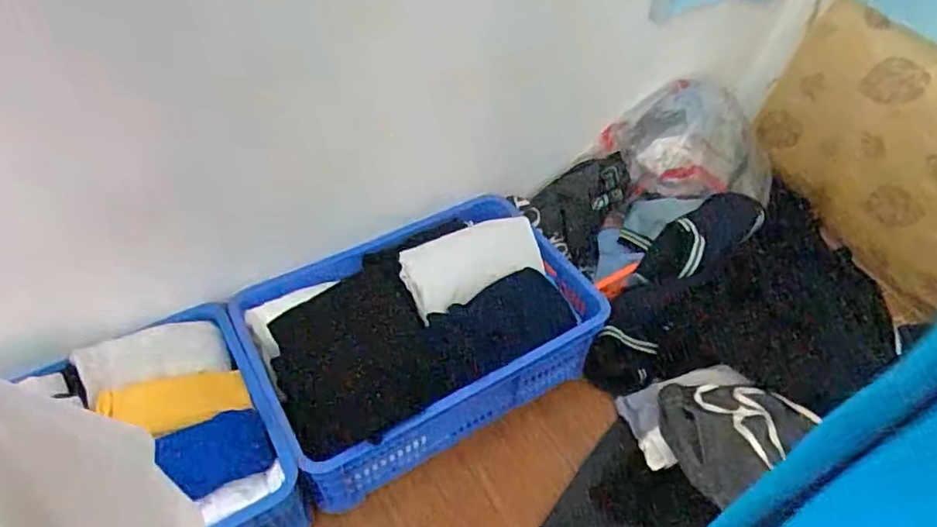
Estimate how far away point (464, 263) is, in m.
1.13
